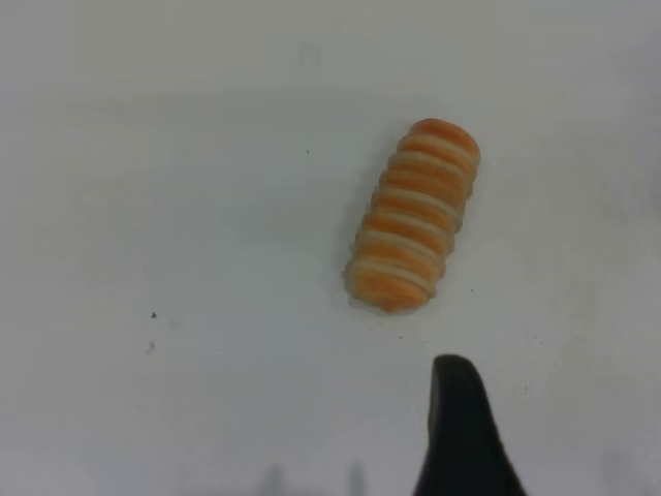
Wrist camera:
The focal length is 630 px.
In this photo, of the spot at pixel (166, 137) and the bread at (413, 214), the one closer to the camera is the bread at (413, 214).
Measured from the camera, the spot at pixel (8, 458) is 0.36 meters away.
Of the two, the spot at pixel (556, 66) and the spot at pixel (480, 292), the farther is the spot at pixel (556, 66).
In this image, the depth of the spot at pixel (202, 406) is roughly 0.38 meters.
